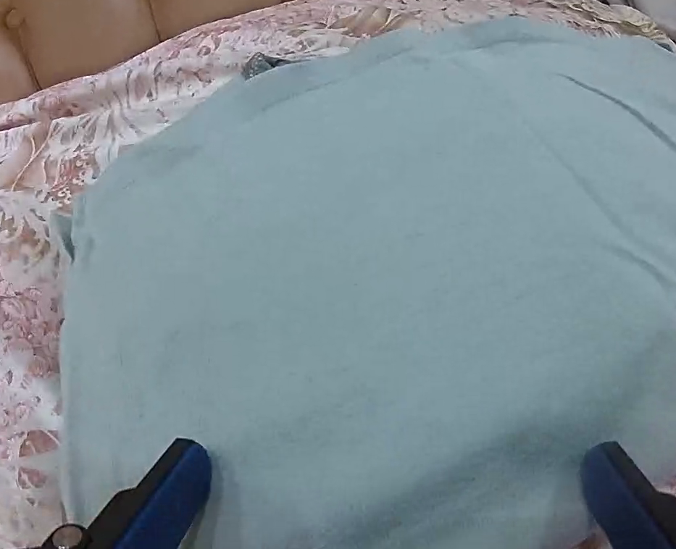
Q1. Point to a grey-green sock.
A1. I can't see the grey-green sock here.

